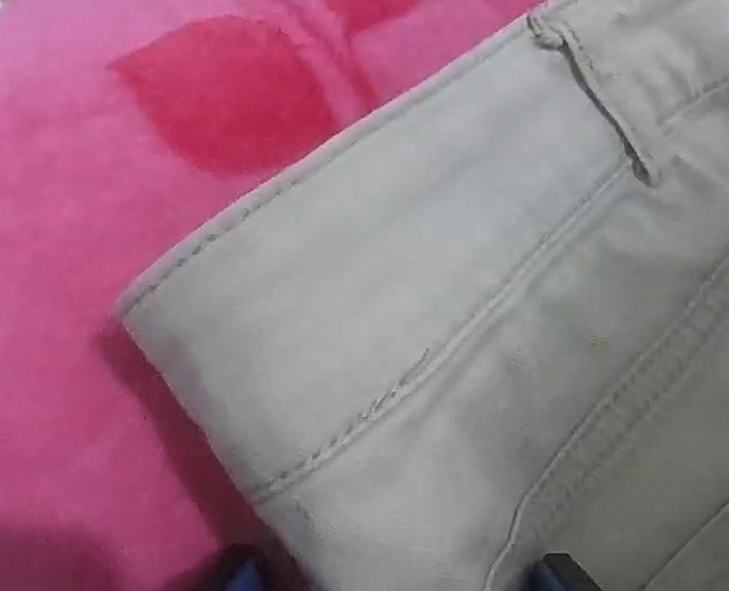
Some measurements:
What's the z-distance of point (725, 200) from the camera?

7.3 inches

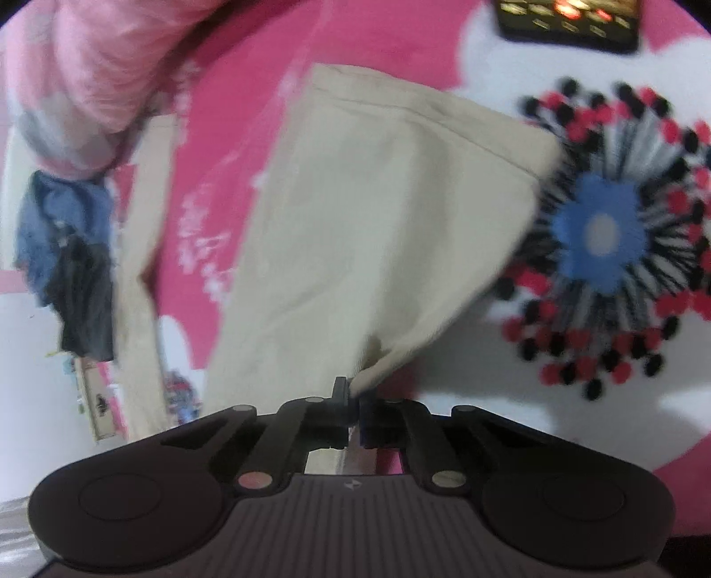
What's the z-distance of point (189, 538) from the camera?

1.5 inches

